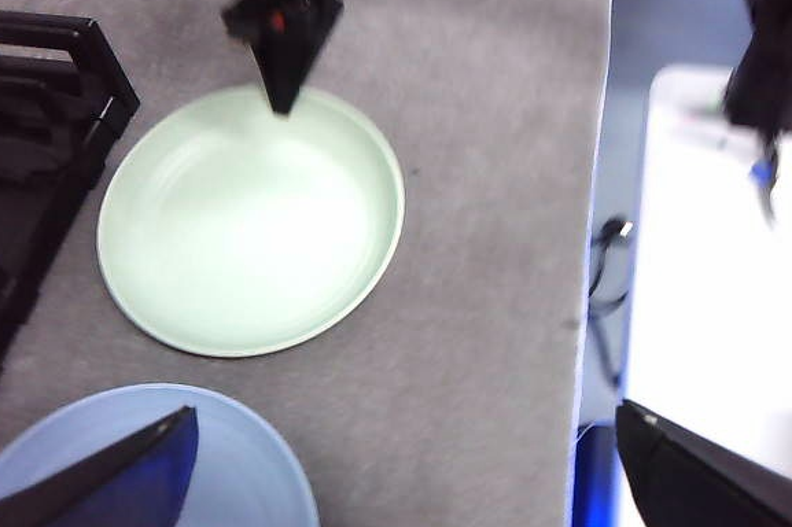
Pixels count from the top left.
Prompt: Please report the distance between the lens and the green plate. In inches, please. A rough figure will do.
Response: 17in

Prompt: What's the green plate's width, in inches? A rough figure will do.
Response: 8in

